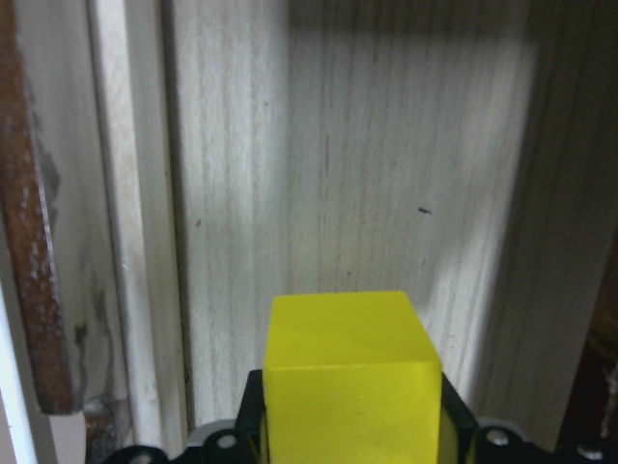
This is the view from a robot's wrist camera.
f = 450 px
The up/down offset of the block from the tool axis, in the gripper's frame, is 0.8 inches up.
